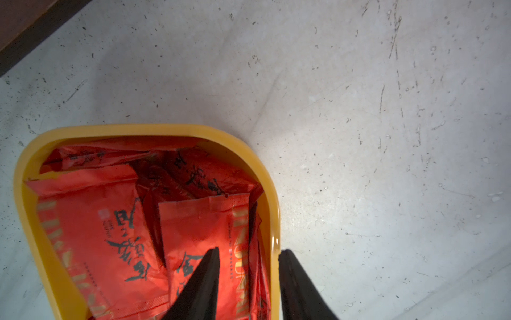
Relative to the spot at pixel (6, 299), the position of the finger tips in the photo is higher.
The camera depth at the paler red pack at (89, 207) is 3.9 in.
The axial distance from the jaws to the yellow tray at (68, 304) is 0.4 in.
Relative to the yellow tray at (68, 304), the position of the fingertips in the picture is higher.
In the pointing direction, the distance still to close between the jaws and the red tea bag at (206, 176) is 2.0 in.
